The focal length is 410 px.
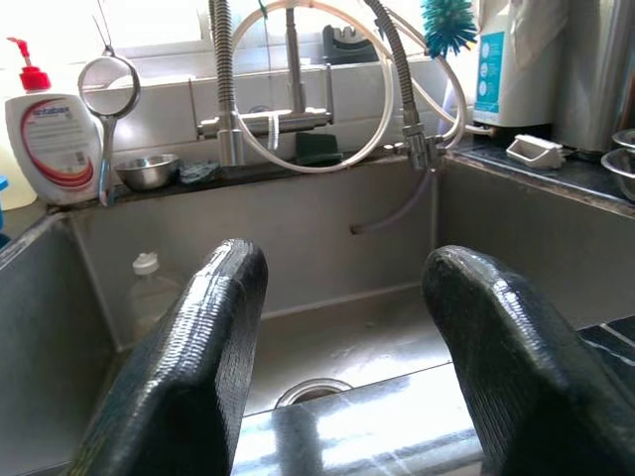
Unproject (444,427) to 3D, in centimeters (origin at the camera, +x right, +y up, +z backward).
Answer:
(4.7, -7.2, -14.8)

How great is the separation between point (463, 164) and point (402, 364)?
28.3 centimetres

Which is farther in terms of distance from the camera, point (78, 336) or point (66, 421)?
point (78, 336)

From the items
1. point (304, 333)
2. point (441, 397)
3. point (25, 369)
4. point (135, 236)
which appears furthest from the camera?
point (304, 333)

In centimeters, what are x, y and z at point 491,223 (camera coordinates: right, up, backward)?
(21.9, 1.6, -50.5)

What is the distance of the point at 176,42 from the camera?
60.1 cm

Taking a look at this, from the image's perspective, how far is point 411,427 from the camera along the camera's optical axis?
15.0 cm

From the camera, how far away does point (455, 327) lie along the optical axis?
8.7 centimetres

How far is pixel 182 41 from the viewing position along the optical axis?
0.602m

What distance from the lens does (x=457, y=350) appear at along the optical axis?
0.086m

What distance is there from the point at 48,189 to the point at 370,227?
0.438 metres

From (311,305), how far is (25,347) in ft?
1.259

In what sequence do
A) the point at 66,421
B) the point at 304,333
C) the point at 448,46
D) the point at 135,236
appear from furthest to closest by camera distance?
the point at 304,333, the point at 135,236, the point at 448,46, the point at 66,421

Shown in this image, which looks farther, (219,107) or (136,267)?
(136,267)

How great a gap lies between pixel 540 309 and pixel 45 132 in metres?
0.564

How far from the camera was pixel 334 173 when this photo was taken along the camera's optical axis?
1.898ft

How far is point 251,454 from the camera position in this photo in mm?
144

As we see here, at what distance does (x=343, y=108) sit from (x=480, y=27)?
22.6 cm

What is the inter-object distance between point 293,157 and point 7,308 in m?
0.393

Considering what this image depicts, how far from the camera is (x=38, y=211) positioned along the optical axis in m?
0.485

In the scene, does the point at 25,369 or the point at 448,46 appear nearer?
the point at 25,369

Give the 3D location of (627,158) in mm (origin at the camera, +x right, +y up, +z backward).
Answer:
(258, 66, -330)

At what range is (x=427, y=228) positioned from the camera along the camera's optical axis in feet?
2.121
